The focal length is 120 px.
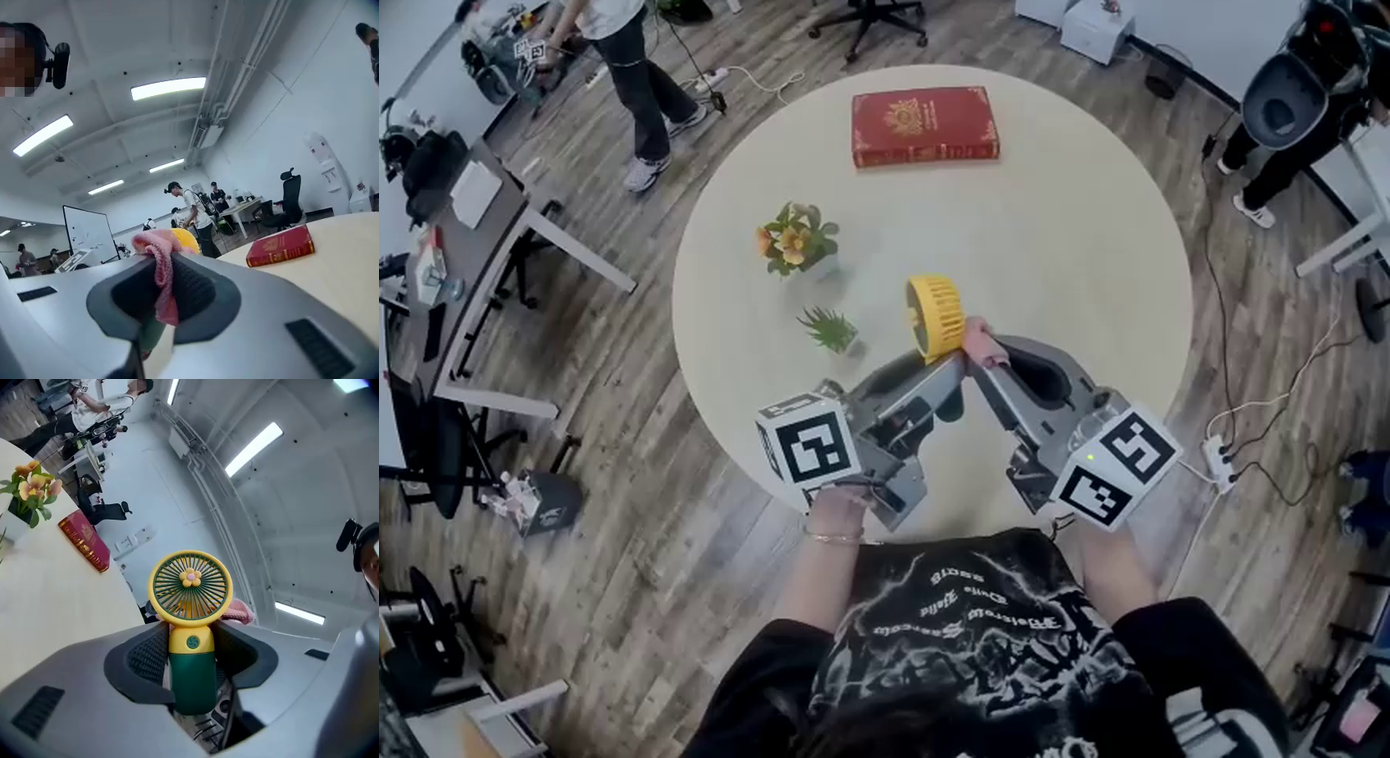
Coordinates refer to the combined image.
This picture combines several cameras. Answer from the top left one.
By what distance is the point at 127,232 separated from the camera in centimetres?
415.1

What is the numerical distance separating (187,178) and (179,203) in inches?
47.63

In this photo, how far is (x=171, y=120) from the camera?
3.016m

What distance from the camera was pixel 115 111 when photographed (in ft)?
7.271

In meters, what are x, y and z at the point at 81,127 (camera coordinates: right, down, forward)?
(-2.418, -1.476, 2.024)

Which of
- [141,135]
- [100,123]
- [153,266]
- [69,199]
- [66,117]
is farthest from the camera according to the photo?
[69,199]

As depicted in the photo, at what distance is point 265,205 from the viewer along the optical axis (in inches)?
97.00

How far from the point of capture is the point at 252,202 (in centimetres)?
327.8

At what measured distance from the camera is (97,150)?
9.130 ft

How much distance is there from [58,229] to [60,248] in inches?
27.65

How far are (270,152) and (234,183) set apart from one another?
173.6 cm

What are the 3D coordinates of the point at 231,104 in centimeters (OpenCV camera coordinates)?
(105.1, -196.6, 259.5)

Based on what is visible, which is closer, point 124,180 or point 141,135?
point 141,135

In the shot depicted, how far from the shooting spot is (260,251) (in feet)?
1.599

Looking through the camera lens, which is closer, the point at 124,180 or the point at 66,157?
the point at 66,157

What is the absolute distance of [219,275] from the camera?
6.4cm

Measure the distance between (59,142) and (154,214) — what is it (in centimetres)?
388.0
